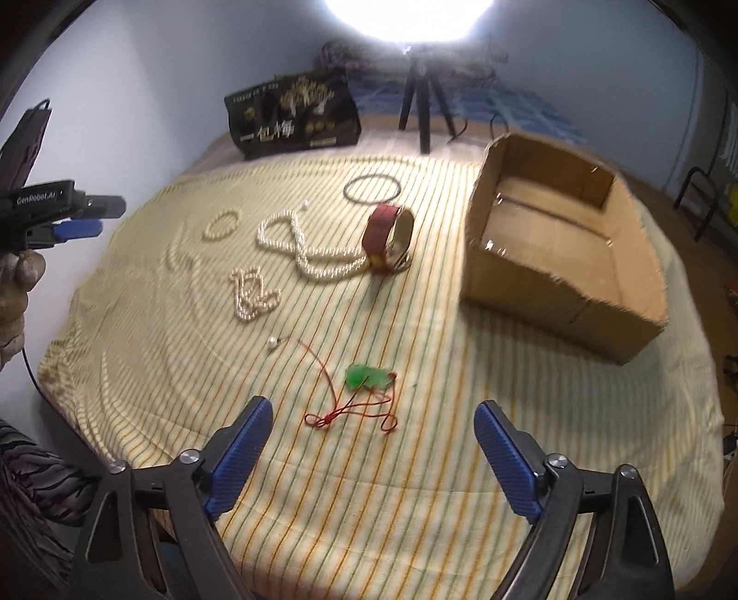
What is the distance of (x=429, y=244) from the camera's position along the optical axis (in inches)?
10.10

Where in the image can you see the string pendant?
[368, 378]

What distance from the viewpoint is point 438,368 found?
7.48 inches

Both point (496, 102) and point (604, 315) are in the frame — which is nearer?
point (604, 315)

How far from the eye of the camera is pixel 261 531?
13.6cm

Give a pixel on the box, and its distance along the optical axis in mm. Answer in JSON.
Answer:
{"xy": [561, 252], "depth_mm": 233}

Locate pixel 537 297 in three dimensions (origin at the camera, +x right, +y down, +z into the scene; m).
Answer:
(0.107, -0.015, 0.161)

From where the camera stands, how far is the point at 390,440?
167 millimetres

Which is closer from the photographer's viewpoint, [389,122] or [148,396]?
[148,396]

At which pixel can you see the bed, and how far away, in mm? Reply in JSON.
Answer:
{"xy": [438, 462], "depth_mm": 155}

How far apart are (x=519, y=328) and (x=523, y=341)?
12mm

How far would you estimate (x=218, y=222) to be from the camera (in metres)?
0.329

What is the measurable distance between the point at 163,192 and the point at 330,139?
0.366 metres

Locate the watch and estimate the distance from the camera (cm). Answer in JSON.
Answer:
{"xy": [388, 240], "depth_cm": 21.4}

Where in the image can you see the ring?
(372, 189)

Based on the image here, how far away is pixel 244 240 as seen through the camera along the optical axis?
296mm

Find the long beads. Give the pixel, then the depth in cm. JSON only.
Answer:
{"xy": [300, 249], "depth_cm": 26.3}

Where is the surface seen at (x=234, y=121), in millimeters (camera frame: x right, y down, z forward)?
(-257, -374, 388)

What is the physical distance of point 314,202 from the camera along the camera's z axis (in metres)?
0.322

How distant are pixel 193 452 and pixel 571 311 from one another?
208 mm

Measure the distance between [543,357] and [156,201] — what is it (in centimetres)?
66.5

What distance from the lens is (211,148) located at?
546 millimetres

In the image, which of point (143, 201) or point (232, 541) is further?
point (143, 201)
